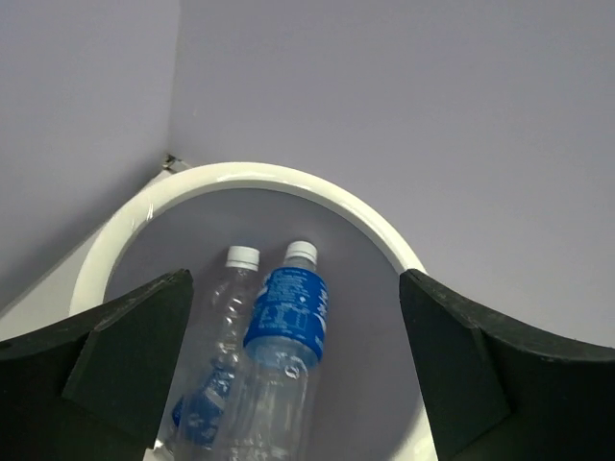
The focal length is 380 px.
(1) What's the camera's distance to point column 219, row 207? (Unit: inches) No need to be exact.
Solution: The distance between the lens and point column 219, row 207 is 12 in.
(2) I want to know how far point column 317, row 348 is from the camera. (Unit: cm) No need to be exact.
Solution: The estimated depth of point column 317, row 348 from the camera is 29 cm.
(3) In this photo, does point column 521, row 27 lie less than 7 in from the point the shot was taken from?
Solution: No
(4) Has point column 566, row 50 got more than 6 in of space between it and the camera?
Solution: Yes
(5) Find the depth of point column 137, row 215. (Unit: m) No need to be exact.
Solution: The range from the camera to point column 137, row 215 is 0.24 m.
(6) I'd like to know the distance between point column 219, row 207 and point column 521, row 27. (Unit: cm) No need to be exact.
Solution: Between point column 219, row 207 and point column 521, row 27, the distance is 33 cm.
